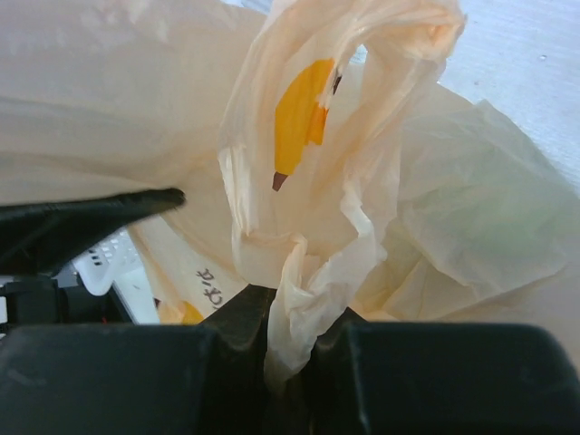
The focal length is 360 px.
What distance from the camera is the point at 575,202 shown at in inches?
8.41

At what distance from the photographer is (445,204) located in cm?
26.1

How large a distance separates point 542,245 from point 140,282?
485 mm

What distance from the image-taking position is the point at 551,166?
0.221 meters

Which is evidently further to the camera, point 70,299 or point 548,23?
point 70,299

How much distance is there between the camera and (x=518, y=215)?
237 mm

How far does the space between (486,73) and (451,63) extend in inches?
1.03

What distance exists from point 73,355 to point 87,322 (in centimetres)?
60.8

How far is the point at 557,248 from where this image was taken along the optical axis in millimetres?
224

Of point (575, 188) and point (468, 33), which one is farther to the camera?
point (468, 33)

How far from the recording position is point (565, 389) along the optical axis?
0.033m

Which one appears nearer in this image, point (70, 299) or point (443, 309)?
point (443, 309)

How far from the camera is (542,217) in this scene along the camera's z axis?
22.9 cm

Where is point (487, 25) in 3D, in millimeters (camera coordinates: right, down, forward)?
(139, -133, 247)

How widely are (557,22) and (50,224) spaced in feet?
0.997

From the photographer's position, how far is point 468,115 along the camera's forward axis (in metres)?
0.253

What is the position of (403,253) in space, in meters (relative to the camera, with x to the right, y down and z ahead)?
(0.087, 0.028, 0.267)

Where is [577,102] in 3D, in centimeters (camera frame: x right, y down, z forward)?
(17.6, -6.9, 21.4)

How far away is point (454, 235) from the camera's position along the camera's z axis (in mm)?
258

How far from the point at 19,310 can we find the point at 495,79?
58.1 cm

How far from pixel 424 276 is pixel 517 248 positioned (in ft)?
0.207

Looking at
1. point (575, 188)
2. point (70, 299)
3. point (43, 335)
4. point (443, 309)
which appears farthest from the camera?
point (70, 299)

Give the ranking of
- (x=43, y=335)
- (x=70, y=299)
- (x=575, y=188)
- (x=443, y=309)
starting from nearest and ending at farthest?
1. (x=43, y=335)
2. (x=575, y=188)
3. (x=443, y=309)
4. (x=70, y=299)
